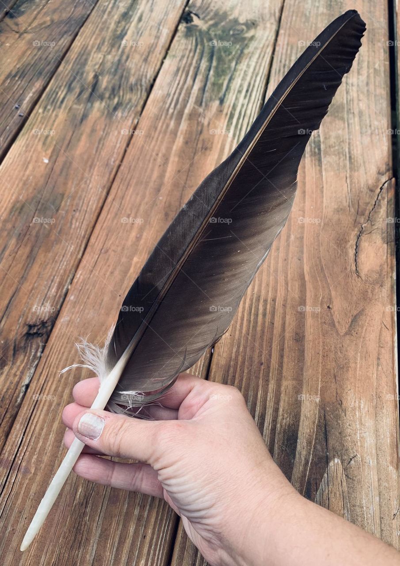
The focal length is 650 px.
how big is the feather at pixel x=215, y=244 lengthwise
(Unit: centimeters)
35.0 cm
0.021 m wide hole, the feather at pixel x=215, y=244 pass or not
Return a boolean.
false
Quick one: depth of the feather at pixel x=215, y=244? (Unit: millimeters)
364 mm
